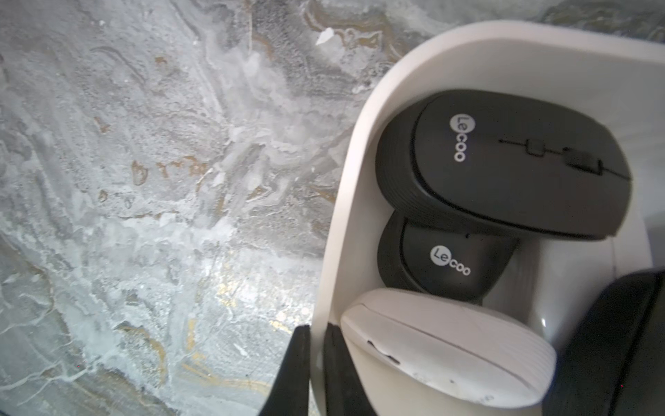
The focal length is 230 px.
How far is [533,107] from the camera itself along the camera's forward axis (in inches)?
3.68

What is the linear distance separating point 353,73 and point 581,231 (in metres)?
0.134

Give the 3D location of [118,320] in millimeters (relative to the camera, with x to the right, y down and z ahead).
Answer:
(-155, 83, 179)

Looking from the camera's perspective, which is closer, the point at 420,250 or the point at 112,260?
the point at 420,250

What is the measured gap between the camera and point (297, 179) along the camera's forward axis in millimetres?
160

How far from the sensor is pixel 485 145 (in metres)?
0.091

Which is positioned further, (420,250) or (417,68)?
(420,250)

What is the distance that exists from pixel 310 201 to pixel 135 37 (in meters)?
0.168

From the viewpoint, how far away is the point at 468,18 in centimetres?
14.3

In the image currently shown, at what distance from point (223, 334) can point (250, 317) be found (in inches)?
0.98

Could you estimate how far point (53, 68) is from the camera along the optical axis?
175mm

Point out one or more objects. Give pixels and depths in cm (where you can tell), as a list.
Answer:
- white mouse (443, 357)
- black mouse (504, 162): 9.0 cm
- storage box (345, 201)

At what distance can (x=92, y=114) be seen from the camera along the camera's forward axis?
17.4cm

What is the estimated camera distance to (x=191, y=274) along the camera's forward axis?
0.171 m

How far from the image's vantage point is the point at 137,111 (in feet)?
0.559

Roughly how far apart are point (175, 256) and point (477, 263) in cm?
19.3

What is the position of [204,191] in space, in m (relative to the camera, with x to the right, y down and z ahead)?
(-0.083, -0.009, 0.168)

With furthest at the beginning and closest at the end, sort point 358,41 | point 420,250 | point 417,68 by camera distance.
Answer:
1. point 358,41
2. point 420,250
3. point 417,68
